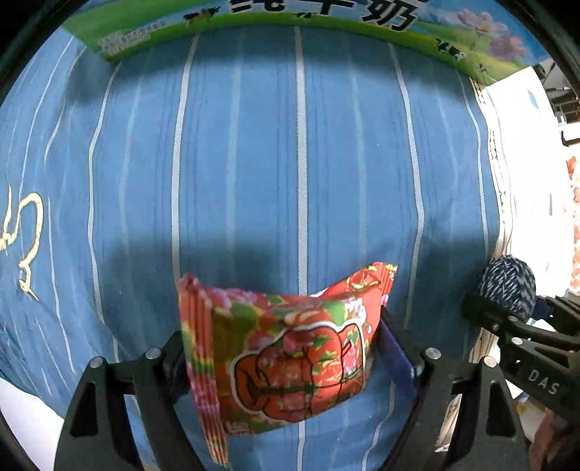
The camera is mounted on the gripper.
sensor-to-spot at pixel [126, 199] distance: 8.0cm.
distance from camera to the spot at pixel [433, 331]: 10.4cm.
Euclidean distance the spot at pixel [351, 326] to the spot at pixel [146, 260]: 9.3cm.
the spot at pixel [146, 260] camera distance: 8.5cm.
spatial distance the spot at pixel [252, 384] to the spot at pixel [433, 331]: 10.4cm.
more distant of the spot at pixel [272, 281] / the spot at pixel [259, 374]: The spot at pixel [272, 281].
